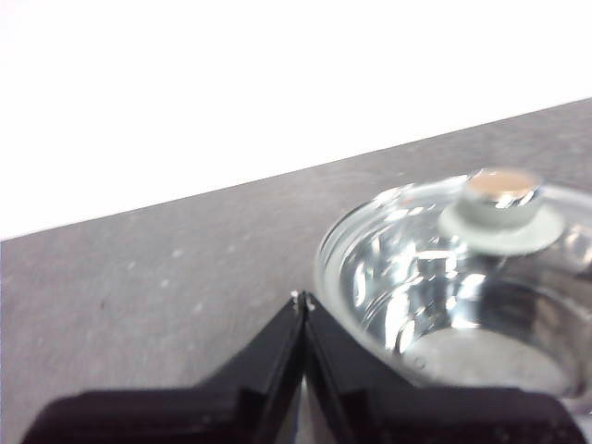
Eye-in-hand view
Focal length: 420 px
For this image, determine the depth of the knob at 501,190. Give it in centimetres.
Depth: 23.7 centimetres.

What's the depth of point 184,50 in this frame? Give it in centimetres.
Close to 66.8 centimetres.

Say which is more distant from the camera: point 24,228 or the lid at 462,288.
Point 24,228 is the more distant one.

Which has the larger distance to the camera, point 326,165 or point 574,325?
The farther one is point 326,165.

